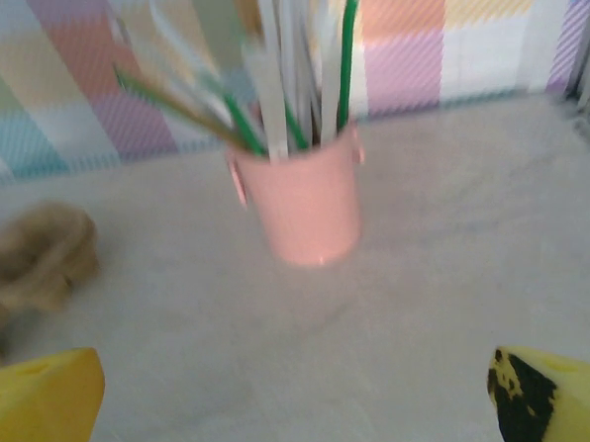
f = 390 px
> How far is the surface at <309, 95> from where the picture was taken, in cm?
Approx. 29.6 cm.
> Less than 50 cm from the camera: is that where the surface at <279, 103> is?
Yes.
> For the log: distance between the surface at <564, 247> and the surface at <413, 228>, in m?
Approx. 0.113 m.
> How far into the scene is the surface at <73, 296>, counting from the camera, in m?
Approx. 0.362 m.
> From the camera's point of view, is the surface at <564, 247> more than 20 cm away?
Yes.
